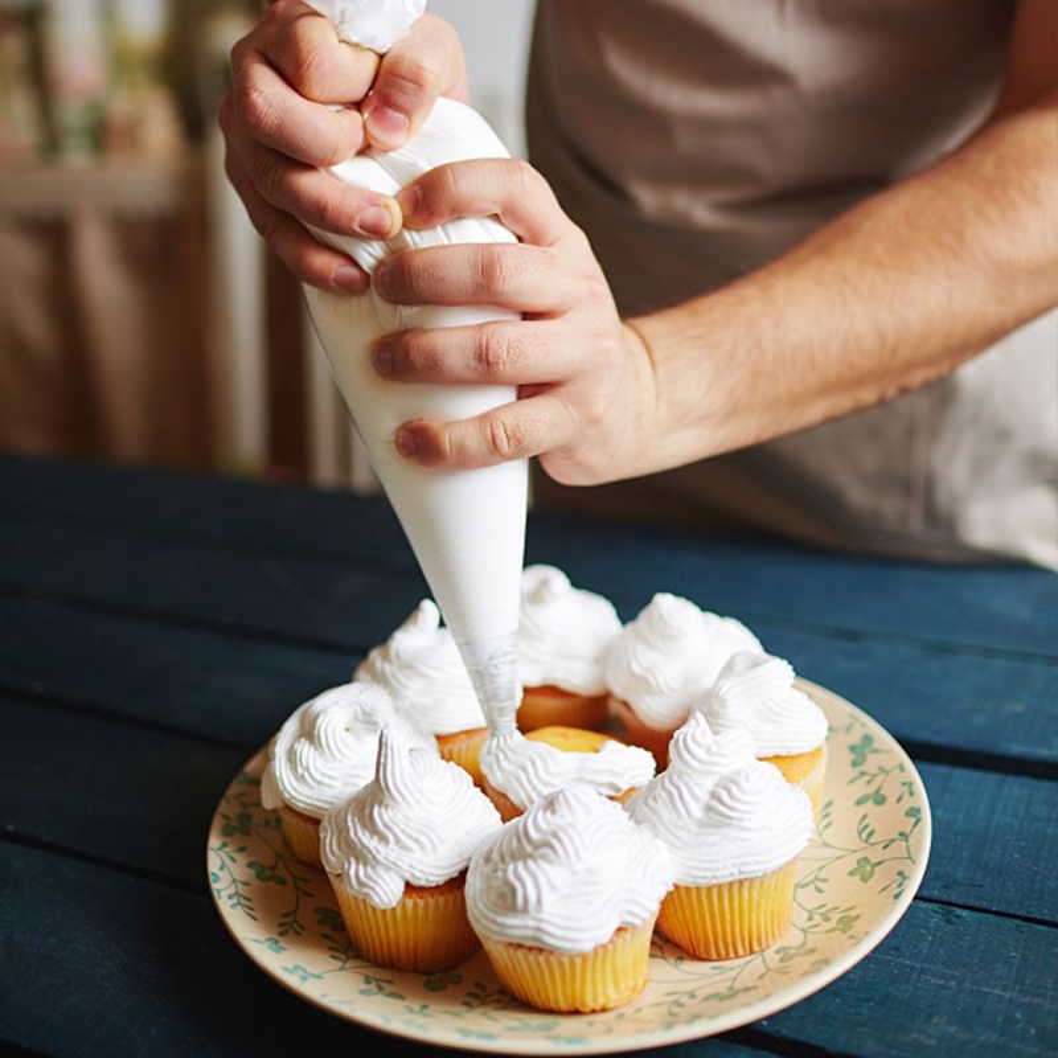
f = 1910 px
Say the depth of the cupcake paper liner seen at x=575, y=972. Use centimetres. Leave out the unit.
61.4

How much distance separates the camera from the cupcake seen at x=407, y=857 in centimetres? Leave out the unit.
65.2

I need the actual distance from the cupcake paper liner seen at x=575, y=972 to the cupcake seen at x=407, y=857, not the on-screen one. Use centimetres. Leave out the unit.
7.5

From the camera, how far is pixel x=845, y=729 in centimetres? Leave out the unit.
77.2

Between the frosting swirl seen at x=568, y=873 and pixel x=355, y=259, what's the distance in centimetres? Leave out the unit.
21.8

